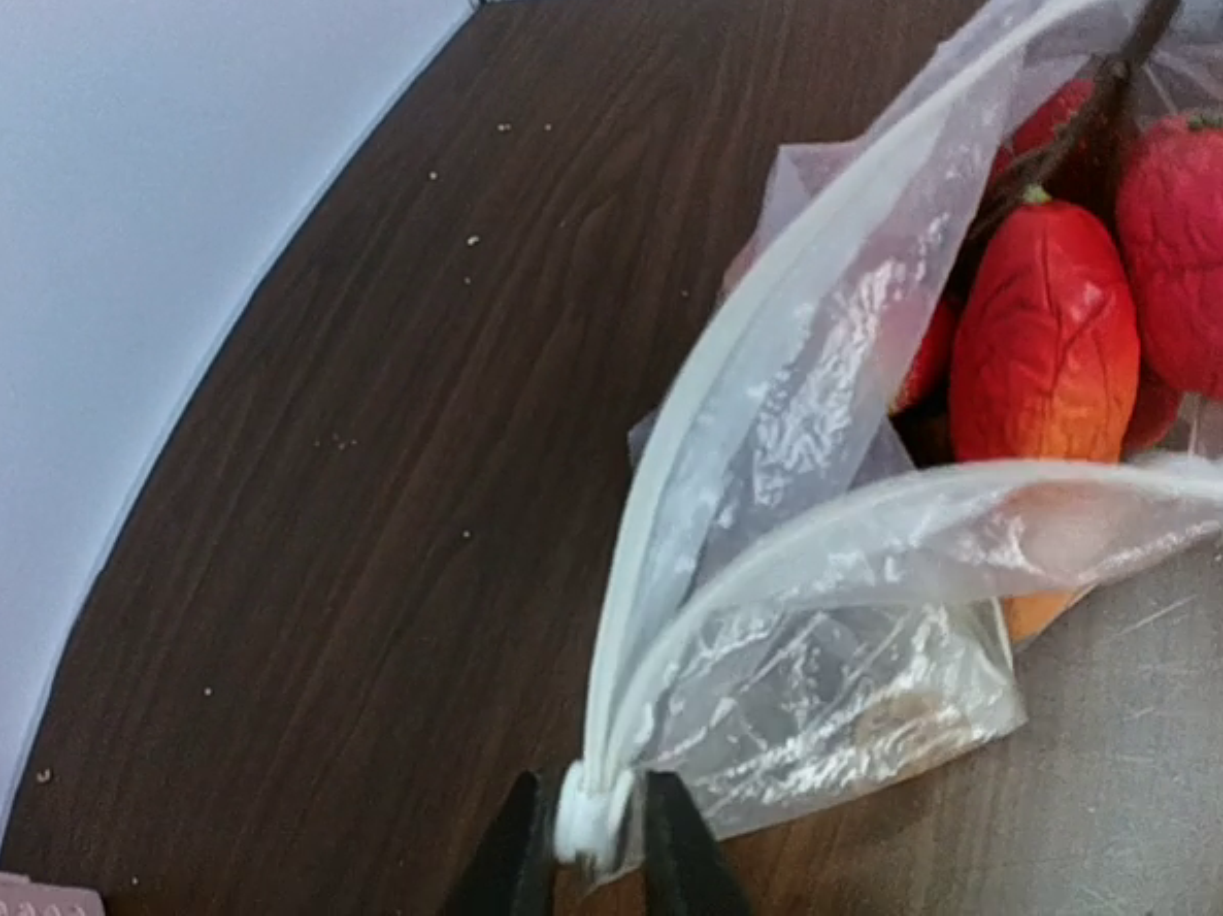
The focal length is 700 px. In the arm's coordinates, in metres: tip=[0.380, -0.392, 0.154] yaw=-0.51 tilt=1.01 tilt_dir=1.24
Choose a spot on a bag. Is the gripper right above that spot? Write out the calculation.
Bag: at (811, 533)
Spot straight below the gripper: (600, 802)
Error right in the image ≈ 0.034 m
Error up in the image ≈ 0.035 m
Image right, in the arm's axes = (cos(yaw), sin(yaw)) = (cos(-0.51), sin(-0.51)) = (0.873, -0.488)
Image up, in the arm's axes = (-sin(yaw), cos(yaw)) = (0.488, 0.873)
Move = error right × image right + error up × image up = 0.034 × (0.873, -0.488) + 0.035 × (0.488, 0.873) = (0.047, 0.014) m
Target = tip + move = (0.380, -0.392) + (0.047, 0.014) = (0.427, -0.378) m
Length of the move = √(0.047² + 0.014²) = 0.049 m
Lined up (within 0.02 m)? 0.049 ≥ 0.02, so no
